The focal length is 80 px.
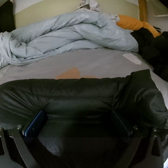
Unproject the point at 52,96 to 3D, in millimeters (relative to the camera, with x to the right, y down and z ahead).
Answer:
(-42, 17, 100)

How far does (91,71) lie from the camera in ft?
0.818

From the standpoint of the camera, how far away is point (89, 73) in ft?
0.783

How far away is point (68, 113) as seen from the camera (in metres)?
0.101

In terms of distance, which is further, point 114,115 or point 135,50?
point 135,50

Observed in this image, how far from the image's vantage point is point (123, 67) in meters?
0.265

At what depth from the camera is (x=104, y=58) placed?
1.066 feet

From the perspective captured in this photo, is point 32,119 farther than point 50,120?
No

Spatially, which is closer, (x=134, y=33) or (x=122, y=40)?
(x=122, y=40)

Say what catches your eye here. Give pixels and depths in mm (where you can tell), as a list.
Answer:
- orange cloth [136, 24]
- jacket [77, 93]: 103 mm

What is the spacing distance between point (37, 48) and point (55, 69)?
19.6 centimetres

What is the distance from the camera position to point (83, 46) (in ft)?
1.336

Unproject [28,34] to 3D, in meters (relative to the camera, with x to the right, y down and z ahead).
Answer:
(-0.345, -0.326, 0.335)

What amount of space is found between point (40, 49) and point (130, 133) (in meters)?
0.441

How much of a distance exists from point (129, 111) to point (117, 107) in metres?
0.021

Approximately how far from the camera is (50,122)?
98 mm

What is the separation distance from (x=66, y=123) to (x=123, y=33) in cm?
50.7

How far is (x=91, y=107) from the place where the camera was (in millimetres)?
101
